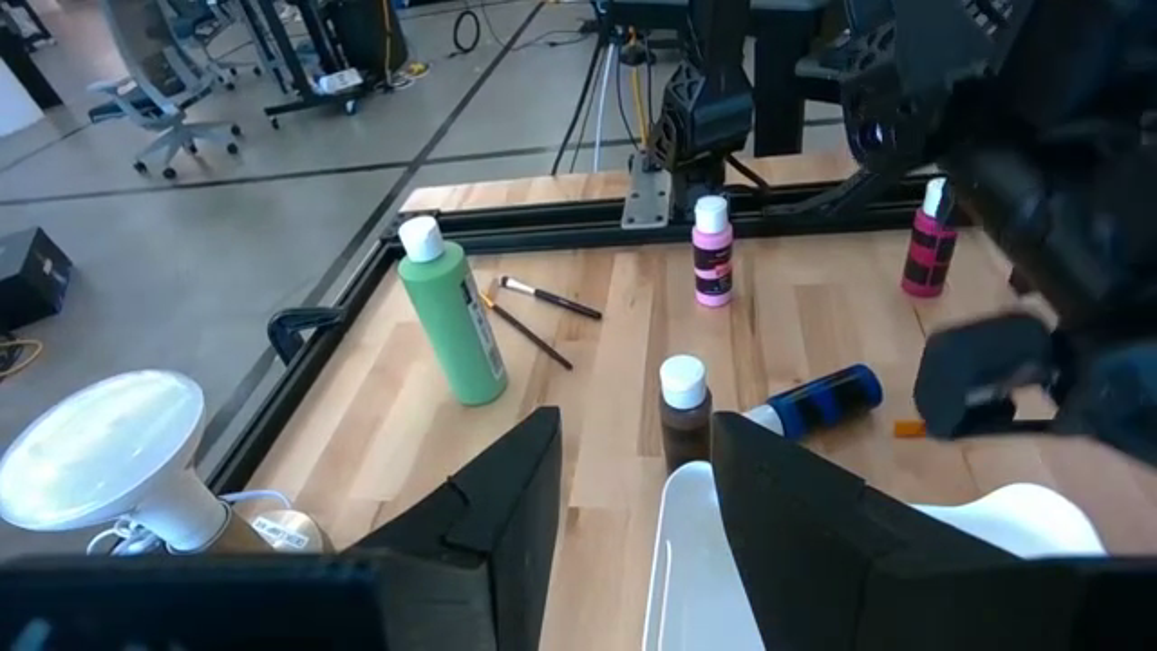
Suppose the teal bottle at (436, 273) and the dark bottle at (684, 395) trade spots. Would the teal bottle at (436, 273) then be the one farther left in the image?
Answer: no
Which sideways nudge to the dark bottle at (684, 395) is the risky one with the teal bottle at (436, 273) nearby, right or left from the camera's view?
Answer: left
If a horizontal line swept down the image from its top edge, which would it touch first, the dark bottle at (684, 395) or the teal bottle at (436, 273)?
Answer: the teal bottle
